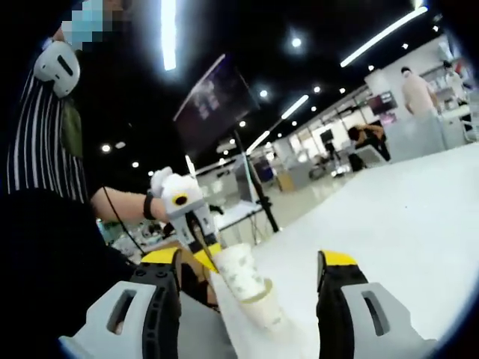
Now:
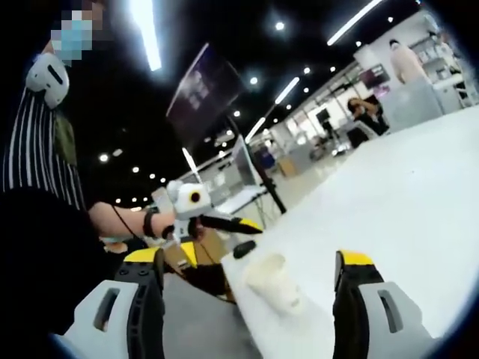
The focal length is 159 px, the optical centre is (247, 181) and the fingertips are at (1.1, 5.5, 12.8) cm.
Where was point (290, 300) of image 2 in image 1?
[272, 318]
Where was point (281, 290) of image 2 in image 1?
[264, 308]
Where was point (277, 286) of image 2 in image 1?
[260, 304]
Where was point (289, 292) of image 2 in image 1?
[271, 311]
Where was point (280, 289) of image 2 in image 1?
[262, 307]
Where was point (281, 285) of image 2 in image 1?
[264, 303]
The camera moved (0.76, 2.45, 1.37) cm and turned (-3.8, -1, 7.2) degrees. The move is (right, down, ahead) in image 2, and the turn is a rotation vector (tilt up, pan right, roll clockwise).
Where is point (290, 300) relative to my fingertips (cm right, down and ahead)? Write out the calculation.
Match in image 1: (272, 318)
Lens distortion: too large to triangulate
Estimated depth ≈ 18.6 cm
Right of the camera ≈ 6.5 cm
Down from the camera ≈ 18.0 cm
From the fingertips = (right, down, depth) − fingertips = (6.5, 18.0, 18.6) − (1.1, 5.5, 12.8) = (5.4, 12.5, 5.8) cm
Between the fingers? no
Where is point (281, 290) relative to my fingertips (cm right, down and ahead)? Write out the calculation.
Match in image 1: (264, 308)
Lens distortion: too large to triangulate
Estimated depth ≈ 18.1 cm
Right of the camera ≈ 4.7 cm
Down from the camera ≈ 15.2 cm
From the fingertips = (right, down, depth) − fingertips = (4.7, 15.2, 18.1) − (1.1, 5.5, 12.8) = (3.6, 9.7, 5.3) cm
Between the fingers? no
